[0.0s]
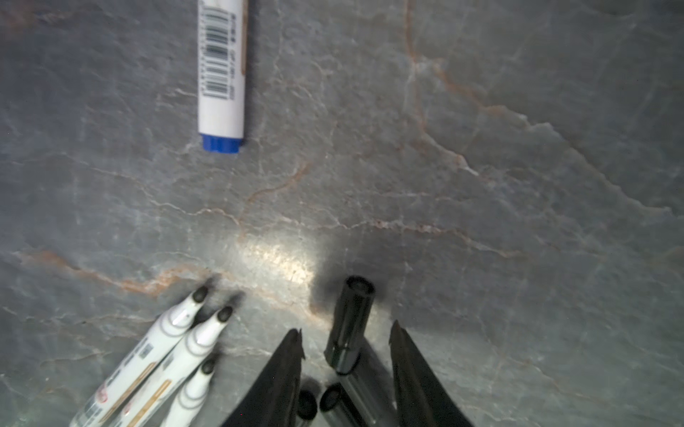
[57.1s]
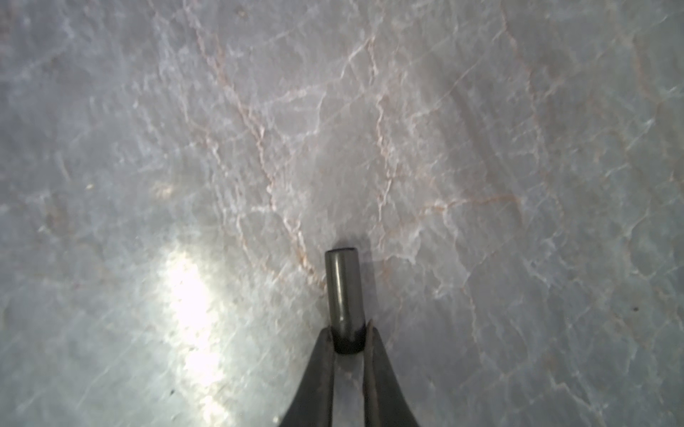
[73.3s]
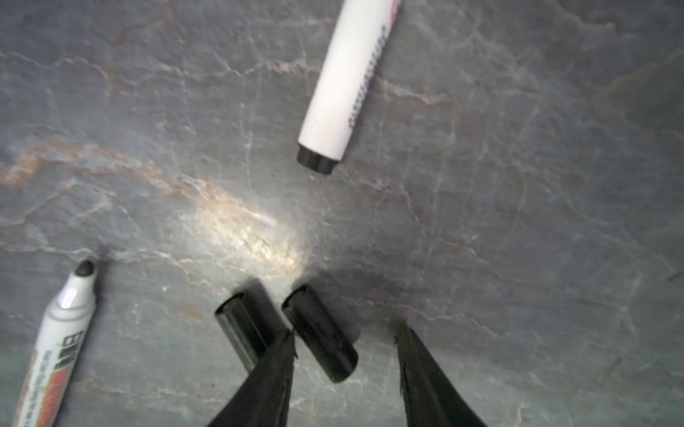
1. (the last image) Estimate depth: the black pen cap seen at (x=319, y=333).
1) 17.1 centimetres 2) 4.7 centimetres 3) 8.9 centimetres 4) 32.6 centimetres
3)
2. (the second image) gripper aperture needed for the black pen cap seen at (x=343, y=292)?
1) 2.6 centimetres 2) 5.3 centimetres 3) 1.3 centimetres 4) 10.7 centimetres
3)
